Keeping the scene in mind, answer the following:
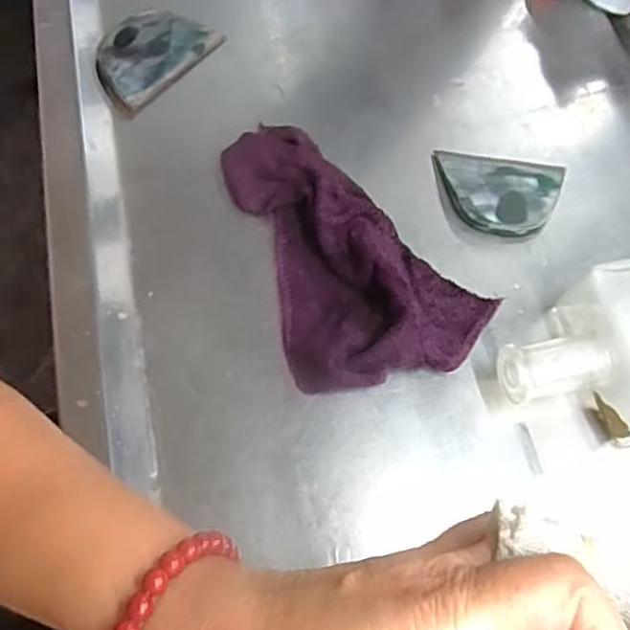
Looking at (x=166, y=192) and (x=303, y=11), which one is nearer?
(x=166, y=192)

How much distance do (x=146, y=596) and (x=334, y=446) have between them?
0.16 m

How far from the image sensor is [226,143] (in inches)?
16.76

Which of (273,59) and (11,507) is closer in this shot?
(11,507)

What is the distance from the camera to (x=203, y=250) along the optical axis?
1.292 feet

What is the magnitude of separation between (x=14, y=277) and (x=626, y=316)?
2.958ft

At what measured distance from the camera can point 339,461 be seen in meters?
0.34

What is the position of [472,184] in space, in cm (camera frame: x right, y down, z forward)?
(10.0, -8.3, 42.4)

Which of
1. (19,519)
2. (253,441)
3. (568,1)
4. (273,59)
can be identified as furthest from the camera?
(568,1)

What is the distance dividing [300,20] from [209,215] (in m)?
0.19

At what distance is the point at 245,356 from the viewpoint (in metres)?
0.36

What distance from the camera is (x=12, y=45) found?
1.31 meters

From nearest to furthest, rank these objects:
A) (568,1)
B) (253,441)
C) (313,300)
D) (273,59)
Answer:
(253,441), (313,300), (273,59), (568,1)

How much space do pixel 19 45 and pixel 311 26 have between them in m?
1.04

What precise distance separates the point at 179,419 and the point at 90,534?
0.13m

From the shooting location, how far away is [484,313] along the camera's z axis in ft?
1.27

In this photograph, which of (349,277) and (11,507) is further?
(349,277)

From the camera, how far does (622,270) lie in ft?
1.18

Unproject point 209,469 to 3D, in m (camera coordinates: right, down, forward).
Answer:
(-0.053, 0.077, 0.333)

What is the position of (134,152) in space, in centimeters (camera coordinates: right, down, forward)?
(-11.2, -10.0, 41.5)

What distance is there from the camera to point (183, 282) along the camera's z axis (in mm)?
382

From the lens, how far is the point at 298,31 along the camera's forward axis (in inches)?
19.29

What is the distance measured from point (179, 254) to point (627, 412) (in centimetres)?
26.0
